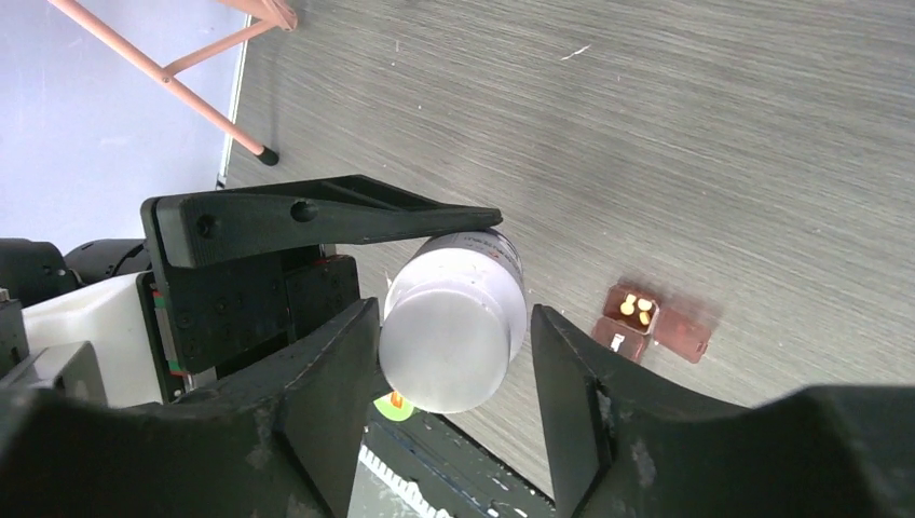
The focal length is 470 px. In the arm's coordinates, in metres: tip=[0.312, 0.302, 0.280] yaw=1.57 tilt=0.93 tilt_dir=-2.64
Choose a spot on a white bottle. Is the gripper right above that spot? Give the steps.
White bottle: at (455, 304)
Where the gripper would land: (450, 313)
Offset right in the image: about 0.010 m
Offset up in the image: about 0.007 m
Image right, in the arm's axes = (cos(yaw), sin(yaw)) = (cos(1.57), sin(1.57)) = (0.001, 1.000)
Image up, in the arm's axes = (-sin(yaw), cos(yaw)) = (-1.000, 0.001)
Move = offset right * image right + offset up * image up = 0.010 * (0.001, 1.000) + 0.007 * (-1.000, 0.001) = (-0.007, 0.010) m
New position = tip + move = (0.312, 0.302) + (-0.007, 0.010) = (0.305, 0.312) m
Length of the move = sqrt((-0.007)^2 + 0.010^2) = 0.012 m
Lined up (within 0.02 m)? 0.012 < 0.02, so yes
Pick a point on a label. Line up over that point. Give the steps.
Label: at (485, 243)
Where the gripper would land: (450, 313)
Offset right in the image: about -0.006 m (as if seen from straight overhead; perspective puts the point's pixel right of the landing spot)
Offset up in the image: about 0.021 m
Image right, in the arm's axes = (cos(yaw), sin(yaw)) = (cos(1.57), sin(1.57)) = (0.001, 1.000)
Image up, in the arm's axes = (-sin(yaw), cos(yaw)) = (-1.000, 0.001)
Move = offset right * image right + offset up * image up = -0.006 * (0.001, 1.000) + 0.021 * (-1.000, 0.001) = (-0.021, -0.006) m
New position = tip + move = (0.312, 0.302) + (-0.021, -0.006) = (0.291, 0.296) m
Length of the move = sqrt((-0.021)^2 + (-0.006)^2) = 0.022 m
Lined up before the move (within 0.02 m)? 0.022 >= 0.02, so no
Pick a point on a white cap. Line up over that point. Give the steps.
White cap: at (446, 337)
Where the gripper would land: (450, 313)
Offset right in the image: about 0.007 m
Offset up in the image: about -0.003 m
Image right, in the arm's axes = (cos(yaw), sin(yaw)) = (cos(1.57), sin(1.57)) = (0.001, 1.000)
Image up, in the arm's axes = (-sin(yaw), cos(yaw)) = (-1.000, 0.001)
Move = offset right * image right + offset up * image up = 0.007 * (0.001, 1.000) + (-0.003) * (-1.000, 0.001) = (0.003, 0.007) m
New position = tip + move = (0.312, 0.302) + (0.003, 0.007) = (0.315, 0.309) m
Length of the move = sqrt(0.003^2 + 0.007^2) = 0.008 m
Lined up before the move (within 0.02 m)? 0.008 < 0.02, so yes
